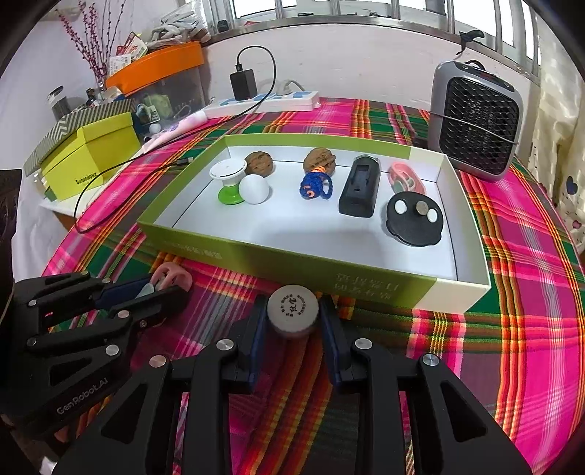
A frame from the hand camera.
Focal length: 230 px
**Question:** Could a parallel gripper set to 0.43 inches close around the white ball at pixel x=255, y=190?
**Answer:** No

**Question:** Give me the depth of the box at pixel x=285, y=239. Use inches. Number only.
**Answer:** 6

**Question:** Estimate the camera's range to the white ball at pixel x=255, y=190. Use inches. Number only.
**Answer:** 7

